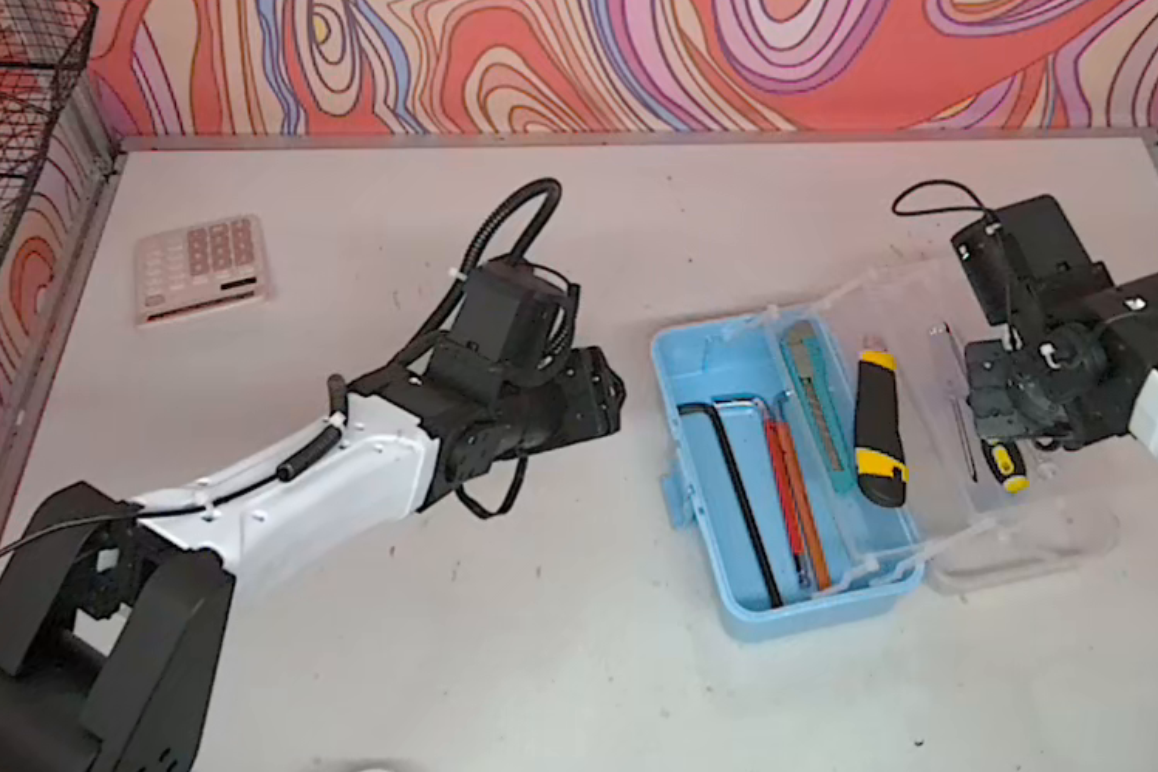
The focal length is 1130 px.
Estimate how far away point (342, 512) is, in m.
0.585
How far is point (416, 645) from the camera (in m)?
0.894
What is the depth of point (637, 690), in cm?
86.2
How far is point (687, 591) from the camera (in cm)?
91.6
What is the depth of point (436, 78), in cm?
122.1
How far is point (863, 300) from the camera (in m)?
0.968
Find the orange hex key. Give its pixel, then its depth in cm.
(812, 536), 93.4 cm
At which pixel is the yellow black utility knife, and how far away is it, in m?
(882, 477), 0.881 m
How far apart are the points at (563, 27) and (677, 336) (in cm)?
37.5
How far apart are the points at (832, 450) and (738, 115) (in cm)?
48.3
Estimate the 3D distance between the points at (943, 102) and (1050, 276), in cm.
65.5
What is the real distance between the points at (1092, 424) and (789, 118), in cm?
60.5
